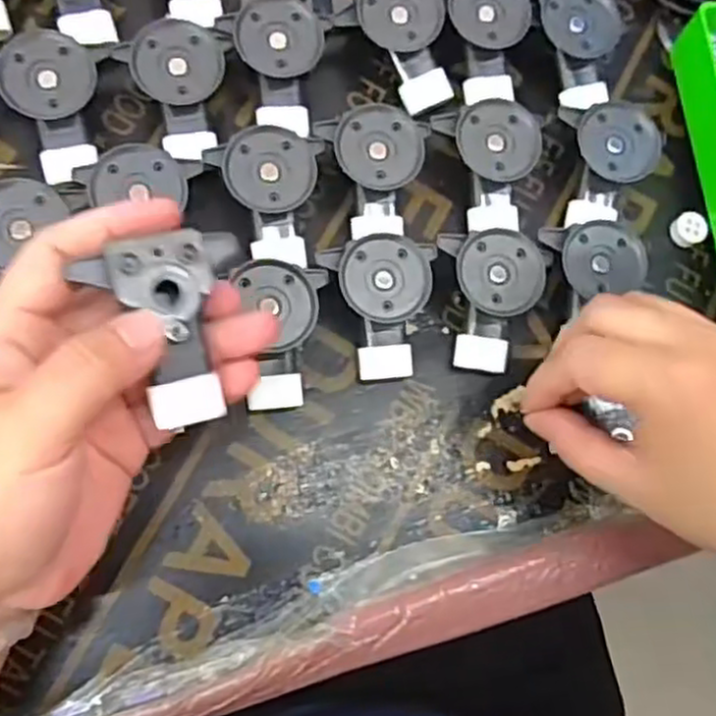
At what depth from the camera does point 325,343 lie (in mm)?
365

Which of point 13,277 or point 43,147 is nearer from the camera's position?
point 13,277

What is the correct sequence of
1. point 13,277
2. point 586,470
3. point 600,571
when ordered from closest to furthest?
point 13,277 < point 586,470 < point 600,571

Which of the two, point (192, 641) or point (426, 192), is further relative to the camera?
point (426, 192)

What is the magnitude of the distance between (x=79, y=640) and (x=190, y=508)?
74mm

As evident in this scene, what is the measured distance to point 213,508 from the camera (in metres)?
0.34

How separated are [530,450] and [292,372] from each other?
12.7 cm

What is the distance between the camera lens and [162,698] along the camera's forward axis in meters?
0.31

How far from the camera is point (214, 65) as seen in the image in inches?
14.30

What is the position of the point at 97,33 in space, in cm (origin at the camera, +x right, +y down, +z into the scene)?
(-13.1, -15.9, 37.4)

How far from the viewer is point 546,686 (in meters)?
0.47

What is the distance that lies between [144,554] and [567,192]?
0.929 ft

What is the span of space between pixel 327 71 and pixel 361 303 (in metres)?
0.16

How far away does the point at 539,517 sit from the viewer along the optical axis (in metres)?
0.36

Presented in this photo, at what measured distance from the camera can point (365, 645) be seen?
0.33 m

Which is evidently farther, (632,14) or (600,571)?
(632,14)

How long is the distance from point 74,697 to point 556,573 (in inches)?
8.90

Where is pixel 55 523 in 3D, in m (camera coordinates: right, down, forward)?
(-0.098, 0.054, 0.232)

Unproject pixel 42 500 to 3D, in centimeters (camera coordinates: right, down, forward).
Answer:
(-9.9, 4.5, 22.5)

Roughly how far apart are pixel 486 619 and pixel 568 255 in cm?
18.0

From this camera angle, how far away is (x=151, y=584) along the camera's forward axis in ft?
1.07

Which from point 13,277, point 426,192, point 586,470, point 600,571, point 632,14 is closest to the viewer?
point 13,277

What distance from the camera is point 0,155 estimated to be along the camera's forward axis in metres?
0.36
